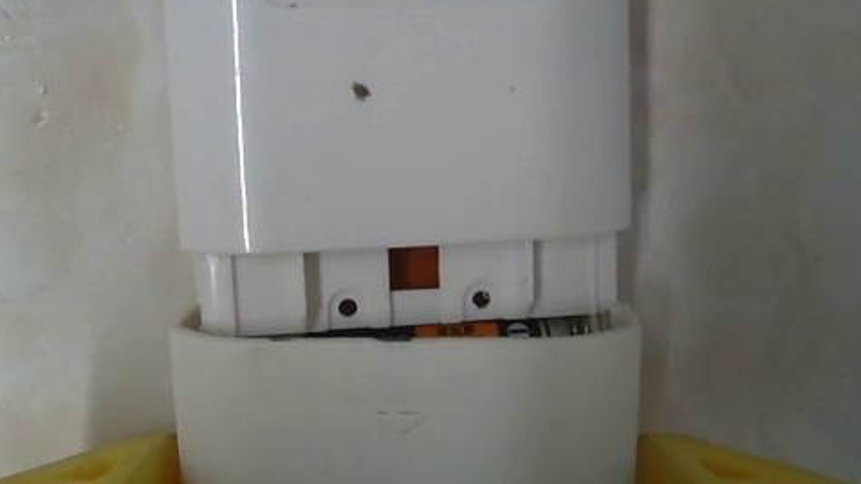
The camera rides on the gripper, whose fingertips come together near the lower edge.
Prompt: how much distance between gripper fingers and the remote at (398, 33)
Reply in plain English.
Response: I'd put it at 5.6 cm.

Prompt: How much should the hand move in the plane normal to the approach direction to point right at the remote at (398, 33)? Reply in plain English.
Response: Move the gripper 0.2 cm to the left and 5.5 cm up.

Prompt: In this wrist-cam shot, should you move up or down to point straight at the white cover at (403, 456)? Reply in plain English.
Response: In the picture, up.

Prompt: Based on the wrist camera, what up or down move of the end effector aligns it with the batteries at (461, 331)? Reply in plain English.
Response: The batteries at (461, 331) are 2.2 cm up.

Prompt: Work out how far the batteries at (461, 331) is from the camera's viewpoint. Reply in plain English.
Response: I'd say 8.5 cm.

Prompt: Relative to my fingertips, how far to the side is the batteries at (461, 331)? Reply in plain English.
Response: Around 0.6 cm to the right.

